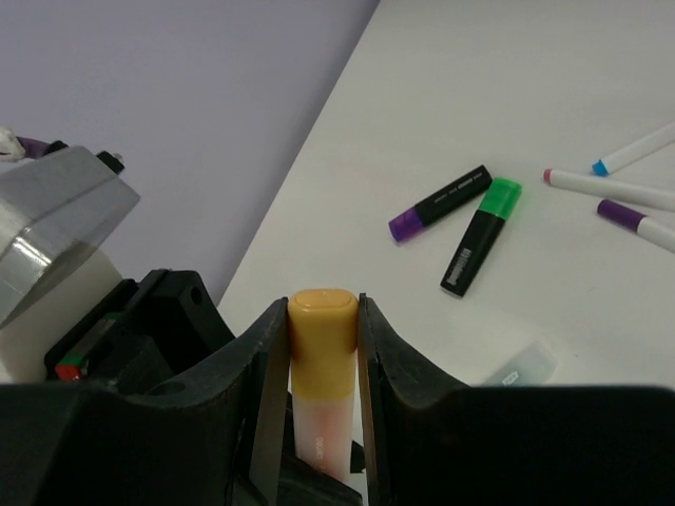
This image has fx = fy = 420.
### how far away is the spot at pixel x=276, y=190 from the camera in this shot
(Unit: inches) Just the number.
24.1

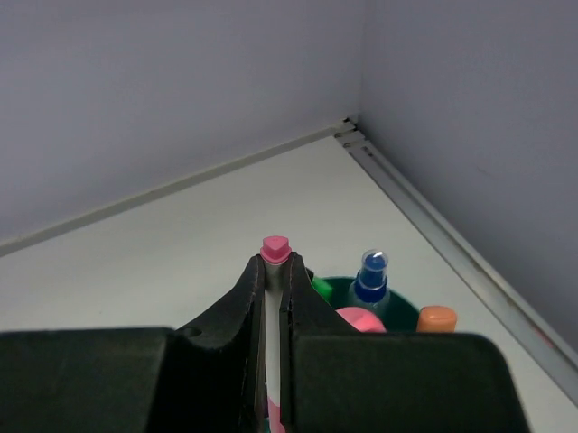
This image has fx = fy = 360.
### how far away is the spot at pixel x=321, y=150 from the camera in this shot
(Unit: inches) Just the number.
22.0

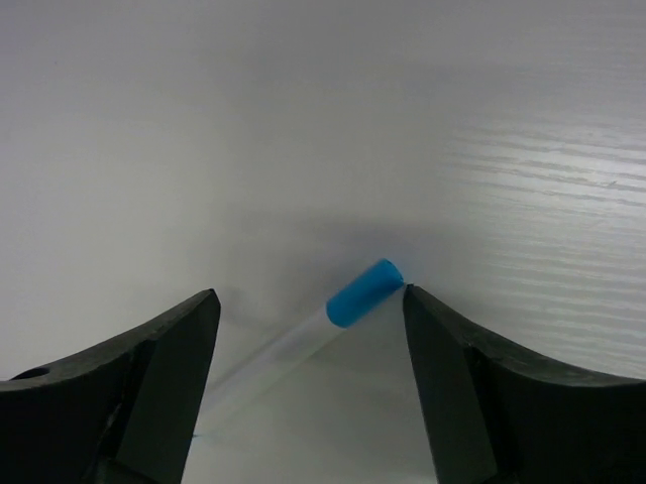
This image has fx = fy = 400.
### how far away is the spot at pixel x=465, y=14 from the camera in this shot
(Unit: inches) Just the number.
5.6

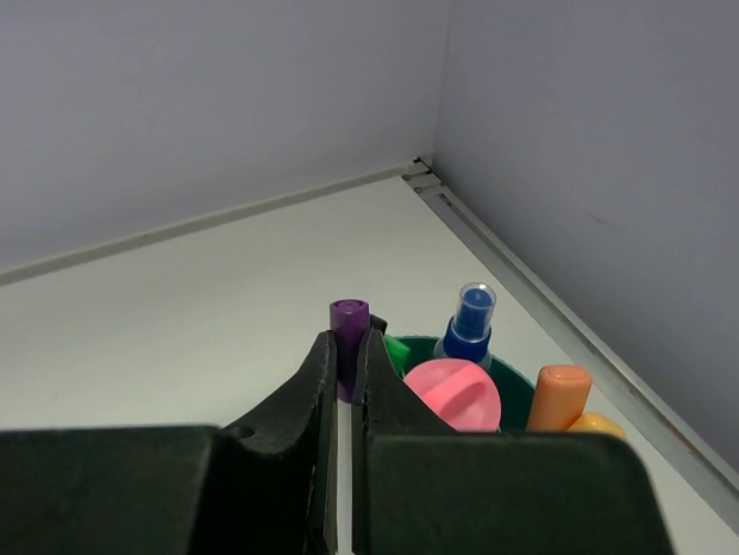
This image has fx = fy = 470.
### how far away is the spot at pixel x=473, y=423 from the camera in this shot
(Unit: inches) Just the number.
7.2

